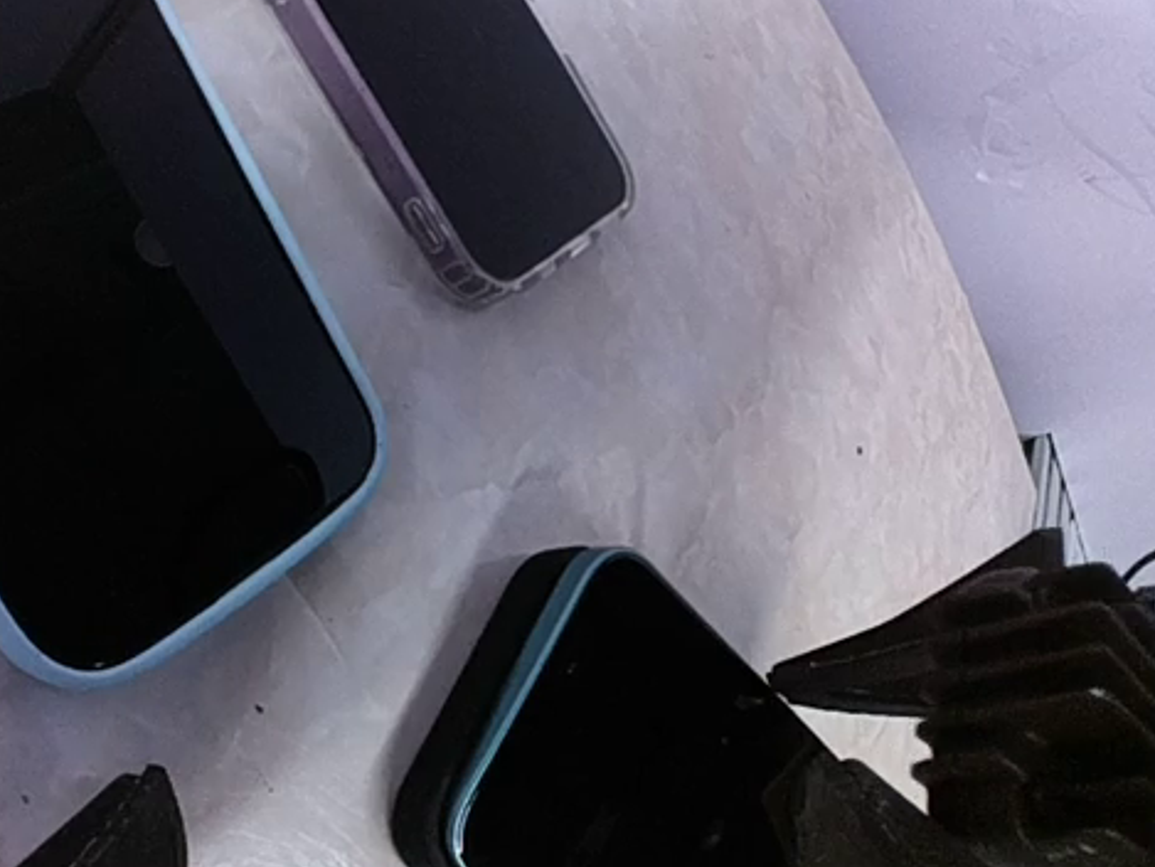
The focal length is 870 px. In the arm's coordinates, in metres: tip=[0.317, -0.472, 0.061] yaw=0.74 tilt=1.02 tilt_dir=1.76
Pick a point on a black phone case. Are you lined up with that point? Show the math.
Black phone case: at (422, 814)
Going straight down, the gripper lands at: (283, 786)
Gap right in the image ≈ 0.024 m
Gap up in the image ≈ -0.005 m
Image right, in the arm's axes = (cos(yaw), sin(yaw)) = (cos(0.74), sin(0.74)) = (0.738, 0.674)
Image up, in the arm's axes = (-sin(yaw), cos(yaw)) = (-0.674, 0.738)
Move = gap right × image right + gap up × image up = 0.024 × (0.738, 0.674) + (-0.005) × (-0.674, 0.738) = (0.021, 0.012) m
New position = tip + move = (0.317, -0.472) + (0.021, 0.012) = (0.338, -0.460) m
Distance to move = √(0.021² + 0.012²) = 0.024 m
Lined up (within 0.02 m)? 0.024 ≥ 0.02, so no
